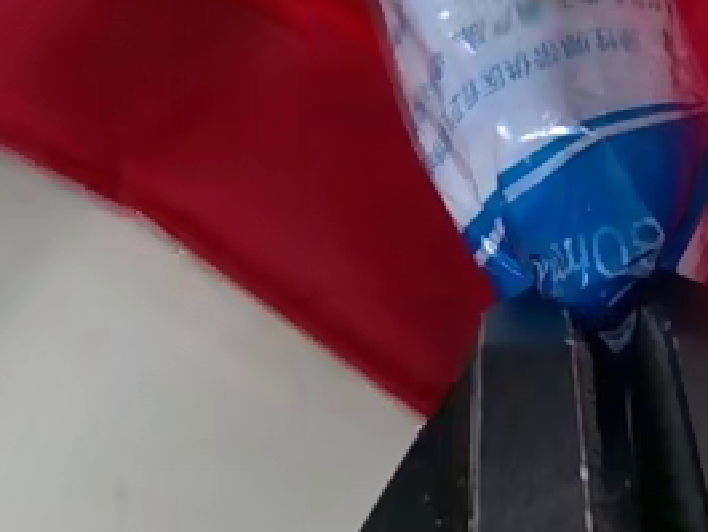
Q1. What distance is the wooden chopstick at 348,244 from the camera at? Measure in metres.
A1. I'd need a view that shows the wooden chopstick, and this one doesn't.

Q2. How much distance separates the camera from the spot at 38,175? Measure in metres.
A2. 0.175 metres

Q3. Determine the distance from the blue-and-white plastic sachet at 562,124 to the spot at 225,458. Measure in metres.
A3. 0.080 metres

